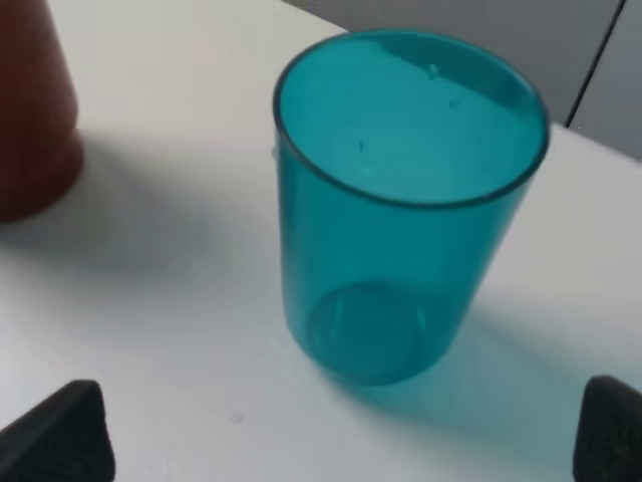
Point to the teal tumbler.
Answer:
(405, 196)

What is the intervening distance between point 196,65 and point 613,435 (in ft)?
1.115

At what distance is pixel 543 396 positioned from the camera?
10.03 inches

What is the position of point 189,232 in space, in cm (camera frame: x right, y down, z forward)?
(-6.6, -0.5, 30.0)

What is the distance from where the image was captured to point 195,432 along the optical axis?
23.2 cm

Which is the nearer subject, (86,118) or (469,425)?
(469,425)

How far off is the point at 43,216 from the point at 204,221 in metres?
0.077

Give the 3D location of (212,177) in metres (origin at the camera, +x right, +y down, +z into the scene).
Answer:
(-0.059, -0.035, 0.323)

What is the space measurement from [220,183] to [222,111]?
2.29 inches

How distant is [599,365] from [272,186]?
0.176m

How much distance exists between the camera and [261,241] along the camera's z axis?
0.980ft

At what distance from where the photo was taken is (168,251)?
0.292 metres

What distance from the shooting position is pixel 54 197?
0.303 metres

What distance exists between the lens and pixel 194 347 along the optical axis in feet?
0.849

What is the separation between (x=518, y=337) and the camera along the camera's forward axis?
0.888 feet

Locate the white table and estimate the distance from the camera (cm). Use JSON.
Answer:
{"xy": [182, 341], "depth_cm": 26.0}

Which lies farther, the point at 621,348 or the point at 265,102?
the point at 265,102

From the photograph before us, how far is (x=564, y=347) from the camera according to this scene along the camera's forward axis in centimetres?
26.8
